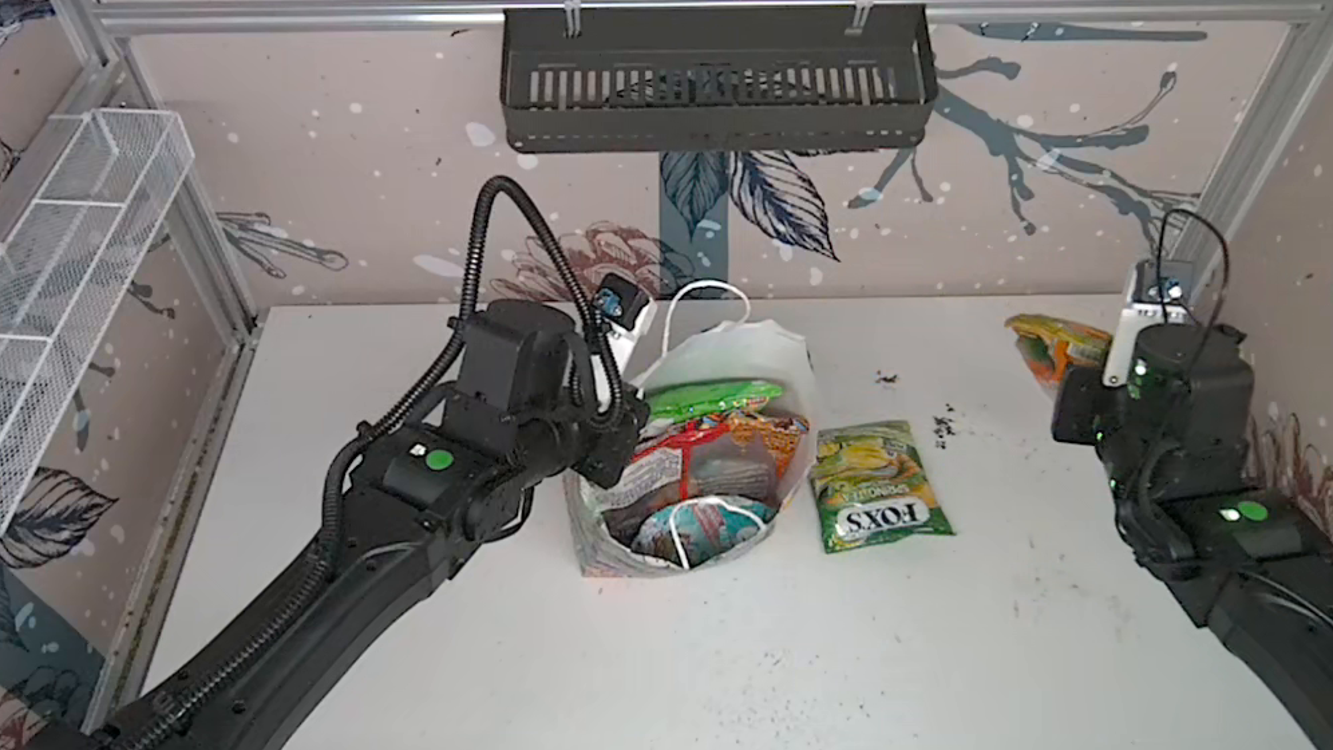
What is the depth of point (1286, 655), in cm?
50.9
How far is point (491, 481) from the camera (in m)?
0.569
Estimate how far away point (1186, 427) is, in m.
0.578
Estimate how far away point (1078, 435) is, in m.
0.731
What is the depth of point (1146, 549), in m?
0.584
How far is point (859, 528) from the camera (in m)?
1.005
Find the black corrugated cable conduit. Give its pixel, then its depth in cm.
(454, 336), 60.0 cm
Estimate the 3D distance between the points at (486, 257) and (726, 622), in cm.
51.0
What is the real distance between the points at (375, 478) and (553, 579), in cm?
46.1
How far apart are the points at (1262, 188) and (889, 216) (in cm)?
40.8
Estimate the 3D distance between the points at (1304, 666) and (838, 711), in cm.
46.7
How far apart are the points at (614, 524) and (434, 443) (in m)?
0.354
